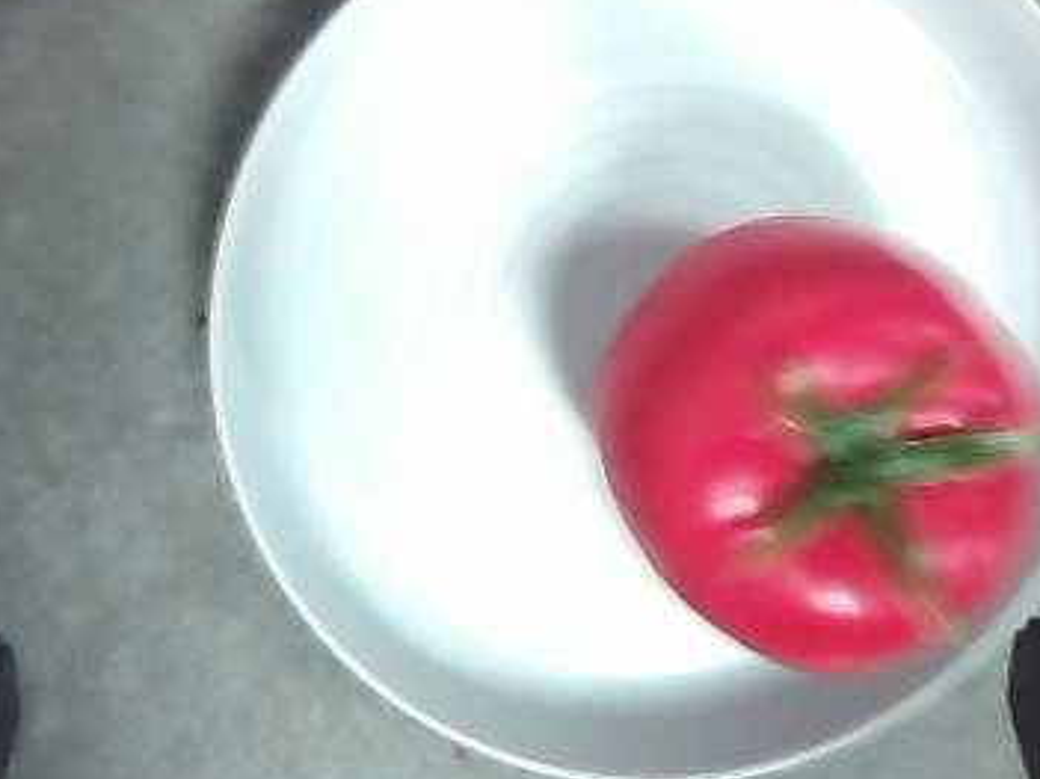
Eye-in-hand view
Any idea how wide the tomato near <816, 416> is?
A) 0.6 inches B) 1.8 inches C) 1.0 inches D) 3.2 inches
D
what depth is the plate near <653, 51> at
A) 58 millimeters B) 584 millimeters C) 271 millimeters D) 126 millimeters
C
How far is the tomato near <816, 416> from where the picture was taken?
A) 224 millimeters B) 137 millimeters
A
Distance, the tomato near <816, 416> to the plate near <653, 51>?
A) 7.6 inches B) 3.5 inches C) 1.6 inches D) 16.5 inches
B
